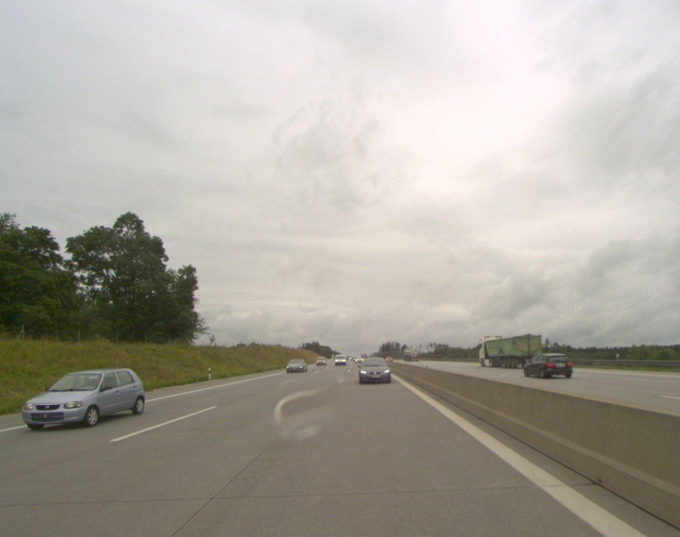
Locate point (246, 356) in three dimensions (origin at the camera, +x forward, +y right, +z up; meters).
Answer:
(67.33, -14.43, -13.95)

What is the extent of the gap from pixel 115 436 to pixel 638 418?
13066 millimetres

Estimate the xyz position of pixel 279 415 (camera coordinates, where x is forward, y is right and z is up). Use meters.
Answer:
(12.25, -1.74, -4.31)

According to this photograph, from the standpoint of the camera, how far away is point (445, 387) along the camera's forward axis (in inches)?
557

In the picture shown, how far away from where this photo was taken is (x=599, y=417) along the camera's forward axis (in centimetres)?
1077

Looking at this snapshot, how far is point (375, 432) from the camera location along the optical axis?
8740mm

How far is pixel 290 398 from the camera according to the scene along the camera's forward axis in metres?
17.1

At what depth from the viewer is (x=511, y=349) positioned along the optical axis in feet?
142

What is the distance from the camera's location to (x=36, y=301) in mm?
36080

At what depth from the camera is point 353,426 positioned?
9.71m

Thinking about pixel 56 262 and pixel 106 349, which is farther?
pixel 56 262

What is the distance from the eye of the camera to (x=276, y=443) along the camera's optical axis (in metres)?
8.15

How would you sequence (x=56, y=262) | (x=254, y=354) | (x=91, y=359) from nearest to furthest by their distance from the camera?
(x=91, y=359), (x=56, y=262), (x=254, y=354)

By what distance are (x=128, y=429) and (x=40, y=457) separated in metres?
3.12

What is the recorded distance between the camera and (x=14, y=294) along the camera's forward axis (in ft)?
113

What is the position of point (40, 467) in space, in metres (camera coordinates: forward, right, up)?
(7.10, -5.00, -3.35)

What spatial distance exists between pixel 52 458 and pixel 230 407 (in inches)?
290

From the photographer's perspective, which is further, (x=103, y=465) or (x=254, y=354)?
(x=254, y=354)

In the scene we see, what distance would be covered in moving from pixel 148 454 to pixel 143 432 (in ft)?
9.49

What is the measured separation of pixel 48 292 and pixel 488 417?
39172 mm

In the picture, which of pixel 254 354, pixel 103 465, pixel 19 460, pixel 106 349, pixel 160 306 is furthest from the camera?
pixel 254 354

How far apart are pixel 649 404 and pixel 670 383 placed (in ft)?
30.0
